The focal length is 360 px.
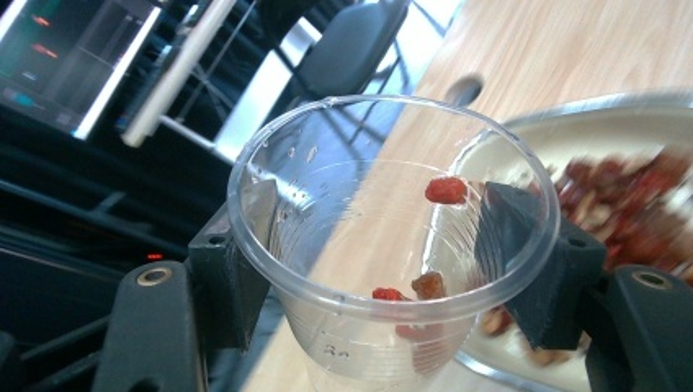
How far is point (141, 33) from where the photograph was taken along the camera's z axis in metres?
1.50

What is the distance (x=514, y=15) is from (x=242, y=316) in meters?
0.49

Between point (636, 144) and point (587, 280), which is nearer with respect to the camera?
point (587, 280)

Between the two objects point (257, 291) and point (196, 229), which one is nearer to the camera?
point (257, 291)

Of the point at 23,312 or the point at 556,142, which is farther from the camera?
the point at 23,312

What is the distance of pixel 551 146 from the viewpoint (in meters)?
0.20

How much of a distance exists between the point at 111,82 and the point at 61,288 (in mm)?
857

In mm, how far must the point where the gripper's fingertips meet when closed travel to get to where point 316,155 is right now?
29

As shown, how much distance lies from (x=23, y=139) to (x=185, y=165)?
683mm

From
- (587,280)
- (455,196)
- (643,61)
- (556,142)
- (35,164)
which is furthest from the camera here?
(35,164)

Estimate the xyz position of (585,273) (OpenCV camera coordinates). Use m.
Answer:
(0.049, 0.016, 0.072)

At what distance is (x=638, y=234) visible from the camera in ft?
0.50

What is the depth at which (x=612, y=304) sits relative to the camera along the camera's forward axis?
0.214ft

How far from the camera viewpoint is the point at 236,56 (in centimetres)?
191.8

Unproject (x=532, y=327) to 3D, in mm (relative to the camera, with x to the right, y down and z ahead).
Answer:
(43, 30, 82)

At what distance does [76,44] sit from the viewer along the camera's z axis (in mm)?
1385

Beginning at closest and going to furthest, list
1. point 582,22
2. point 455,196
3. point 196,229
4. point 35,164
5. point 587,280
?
point 587,280 → point 455,196 → point 582,22 → point 35,164 → point 196,229

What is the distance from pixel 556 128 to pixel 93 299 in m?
1.38

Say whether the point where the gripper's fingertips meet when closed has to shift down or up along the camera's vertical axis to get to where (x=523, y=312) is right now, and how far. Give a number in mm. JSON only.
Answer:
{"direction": "down", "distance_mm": 21}

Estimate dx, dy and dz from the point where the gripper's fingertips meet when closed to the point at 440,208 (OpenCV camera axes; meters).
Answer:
(0.024, -0.003, 0.015)

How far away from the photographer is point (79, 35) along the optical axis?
1.39 metres

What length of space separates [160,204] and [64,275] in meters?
0.92

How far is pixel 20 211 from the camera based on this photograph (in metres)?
1.48

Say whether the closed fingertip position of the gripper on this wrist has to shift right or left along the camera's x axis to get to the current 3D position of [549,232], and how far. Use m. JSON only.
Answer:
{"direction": "right", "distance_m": 0.033}

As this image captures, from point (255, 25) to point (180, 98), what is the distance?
1.901 feet

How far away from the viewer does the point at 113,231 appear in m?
1.25

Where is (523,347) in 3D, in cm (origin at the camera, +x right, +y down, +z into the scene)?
(8.8, 7.5, 17.6)
